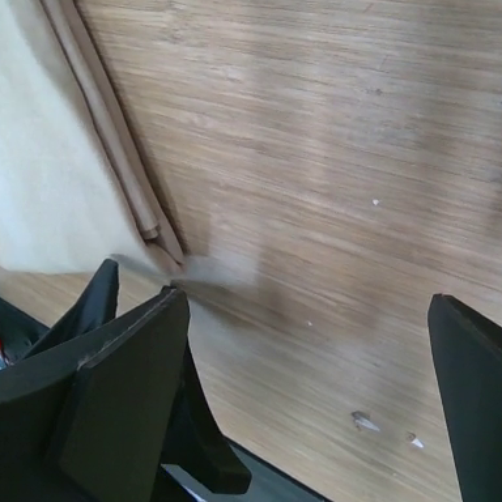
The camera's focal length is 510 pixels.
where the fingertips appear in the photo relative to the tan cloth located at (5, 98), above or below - Below.
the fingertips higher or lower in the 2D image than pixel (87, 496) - Higher.
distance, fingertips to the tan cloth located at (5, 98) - 213 millimeters.
